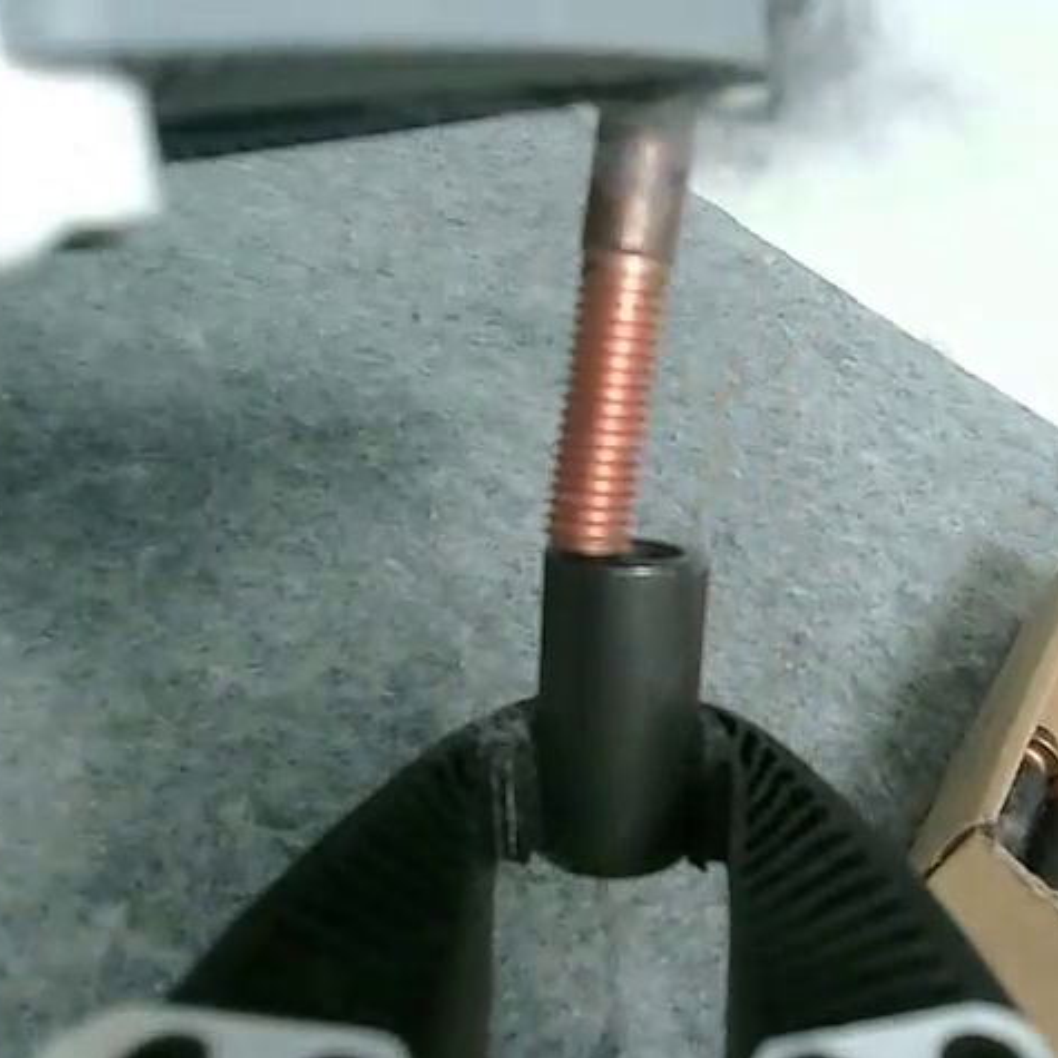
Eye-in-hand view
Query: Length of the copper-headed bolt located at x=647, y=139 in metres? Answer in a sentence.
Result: Tip to tip, the copper-headed bolt located at x=647, y=139 measures about 0.05 m.
